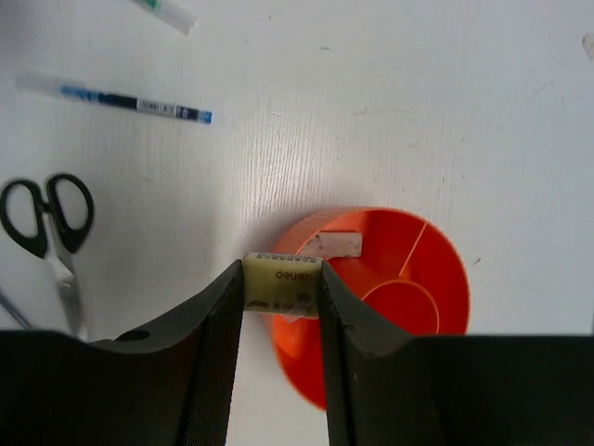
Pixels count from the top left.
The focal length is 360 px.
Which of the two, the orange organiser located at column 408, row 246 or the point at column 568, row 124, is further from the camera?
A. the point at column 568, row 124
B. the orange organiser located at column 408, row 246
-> A
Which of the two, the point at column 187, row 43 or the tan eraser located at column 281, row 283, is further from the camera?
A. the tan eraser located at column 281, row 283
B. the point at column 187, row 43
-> B
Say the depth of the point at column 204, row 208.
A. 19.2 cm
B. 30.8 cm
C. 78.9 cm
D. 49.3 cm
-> B
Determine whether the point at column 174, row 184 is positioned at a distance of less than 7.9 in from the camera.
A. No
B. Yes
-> A
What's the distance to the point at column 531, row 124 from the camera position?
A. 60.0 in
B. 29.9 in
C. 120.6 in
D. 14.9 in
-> D
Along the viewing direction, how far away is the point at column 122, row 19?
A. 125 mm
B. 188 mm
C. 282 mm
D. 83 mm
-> C
